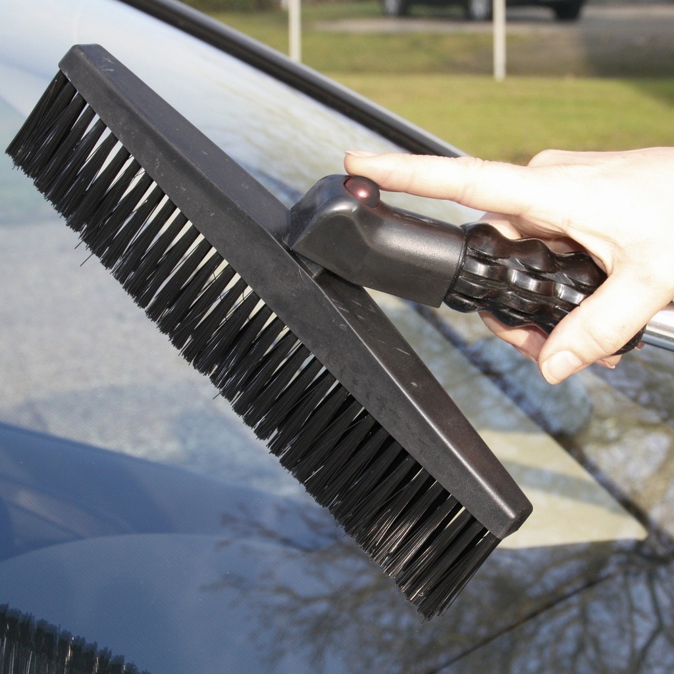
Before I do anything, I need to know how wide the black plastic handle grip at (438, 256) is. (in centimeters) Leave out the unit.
3.4

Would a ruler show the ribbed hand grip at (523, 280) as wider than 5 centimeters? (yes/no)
no

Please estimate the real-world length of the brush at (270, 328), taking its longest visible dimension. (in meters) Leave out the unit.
0.288

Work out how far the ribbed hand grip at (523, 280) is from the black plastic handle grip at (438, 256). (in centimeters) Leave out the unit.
4.0

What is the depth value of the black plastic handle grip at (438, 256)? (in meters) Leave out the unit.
0.491

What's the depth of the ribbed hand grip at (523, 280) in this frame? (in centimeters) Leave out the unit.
50.3

